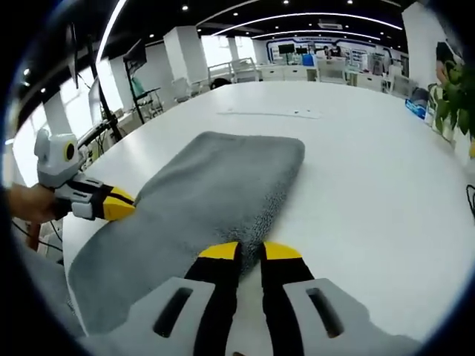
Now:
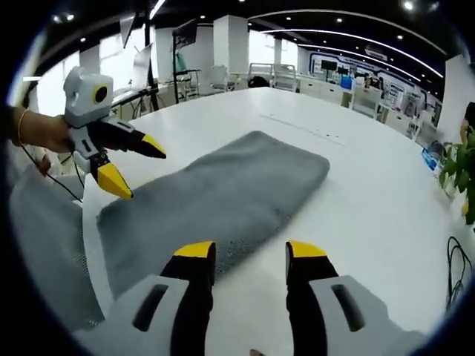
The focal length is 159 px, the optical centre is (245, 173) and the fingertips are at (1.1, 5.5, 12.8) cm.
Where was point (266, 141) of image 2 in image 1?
[218, 140]
